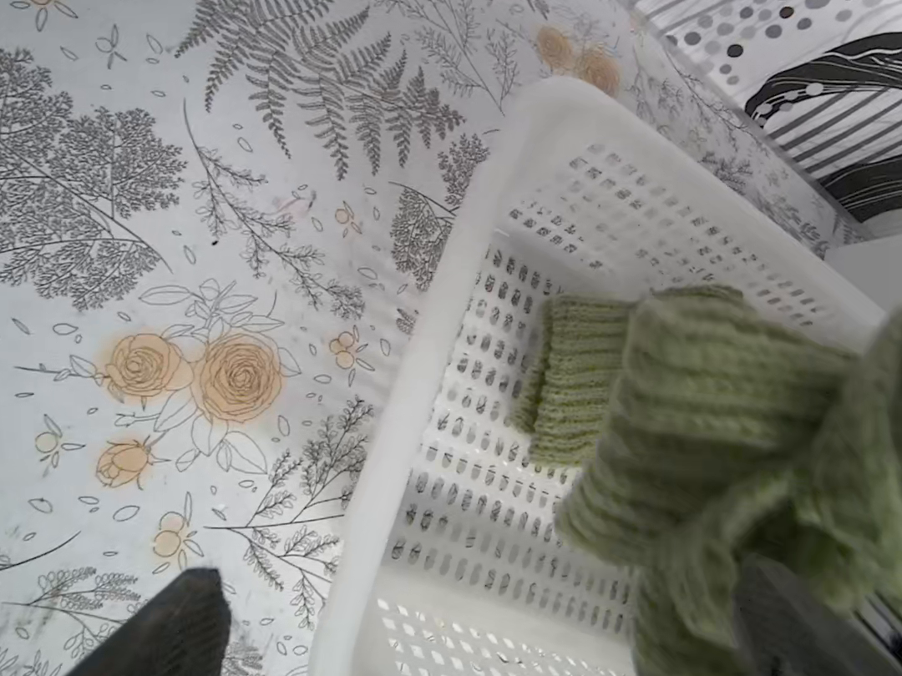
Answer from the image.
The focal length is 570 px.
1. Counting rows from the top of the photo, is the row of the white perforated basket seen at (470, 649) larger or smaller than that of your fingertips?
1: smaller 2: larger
2
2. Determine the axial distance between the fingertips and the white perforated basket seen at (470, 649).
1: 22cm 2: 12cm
2
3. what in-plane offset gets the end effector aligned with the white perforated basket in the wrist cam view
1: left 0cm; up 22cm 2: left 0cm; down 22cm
2
